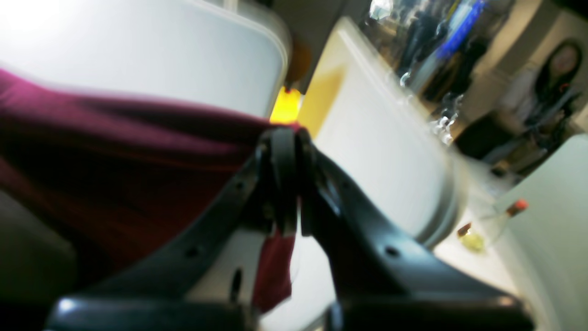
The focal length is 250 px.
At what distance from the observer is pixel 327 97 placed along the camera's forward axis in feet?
1.89

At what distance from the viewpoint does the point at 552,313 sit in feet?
2.81

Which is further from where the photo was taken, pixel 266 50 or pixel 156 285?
pixel 266 50

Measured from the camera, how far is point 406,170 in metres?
0.26

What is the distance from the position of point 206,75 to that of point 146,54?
107 mm

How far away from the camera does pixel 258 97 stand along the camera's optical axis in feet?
1.59

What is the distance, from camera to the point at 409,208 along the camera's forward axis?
244 millimetres

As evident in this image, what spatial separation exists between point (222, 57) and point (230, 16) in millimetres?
67

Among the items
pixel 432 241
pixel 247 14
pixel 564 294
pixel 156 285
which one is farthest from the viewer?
pixel 564 294

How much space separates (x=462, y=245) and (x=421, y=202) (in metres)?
0.89

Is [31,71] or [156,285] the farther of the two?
[31,71]

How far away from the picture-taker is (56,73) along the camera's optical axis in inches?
18.82

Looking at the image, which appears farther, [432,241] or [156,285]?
[432,241]

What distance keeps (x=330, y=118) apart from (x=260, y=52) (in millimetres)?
193

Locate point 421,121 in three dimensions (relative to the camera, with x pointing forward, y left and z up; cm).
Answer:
(25.6, -12.9, 4.6)

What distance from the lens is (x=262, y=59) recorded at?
44.0 centimetres

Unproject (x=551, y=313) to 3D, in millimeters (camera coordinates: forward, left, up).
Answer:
(859, -896, -515)

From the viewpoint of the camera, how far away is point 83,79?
483mm

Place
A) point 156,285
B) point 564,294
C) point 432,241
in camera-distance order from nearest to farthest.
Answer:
point 156,285
point 432,241
point 564,294

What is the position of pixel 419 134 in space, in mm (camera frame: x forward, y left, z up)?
(249, -123, 32)

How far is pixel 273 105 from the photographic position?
502 millimetres

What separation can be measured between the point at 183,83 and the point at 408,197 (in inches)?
17.13

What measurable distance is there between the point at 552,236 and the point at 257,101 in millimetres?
1189
